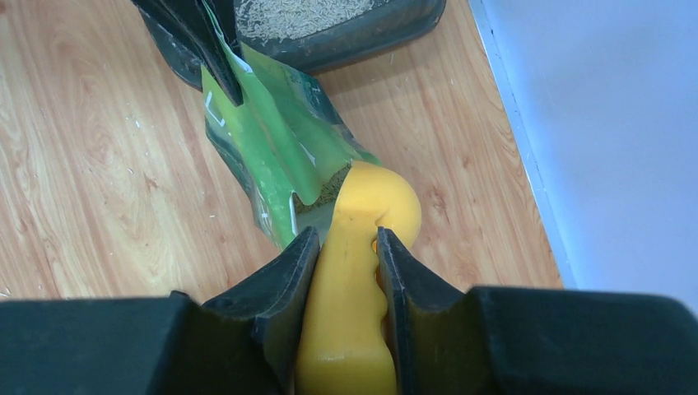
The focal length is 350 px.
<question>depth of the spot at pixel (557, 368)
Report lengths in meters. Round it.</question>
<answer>The depth is 0.03 meters.</answer>
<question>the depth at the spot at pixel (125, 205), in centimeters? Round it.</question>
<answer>Its depth is about 43 centimeters.</answer>
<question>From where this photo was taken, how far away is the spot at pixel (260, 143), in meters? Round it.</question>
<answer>That's 0.21 meters.</answer>
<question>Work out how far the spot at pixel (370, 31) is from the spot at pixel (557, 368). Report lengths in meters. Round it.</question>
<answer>I get 0.43 meters.</answer>
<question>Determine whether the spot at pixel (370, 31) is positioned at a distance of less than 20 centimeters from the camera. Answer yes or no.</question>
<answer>No</answer>
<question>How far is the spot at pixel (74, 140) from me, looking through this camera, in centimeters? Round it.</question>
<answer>Its depth is about 42 centimeters.</answer>
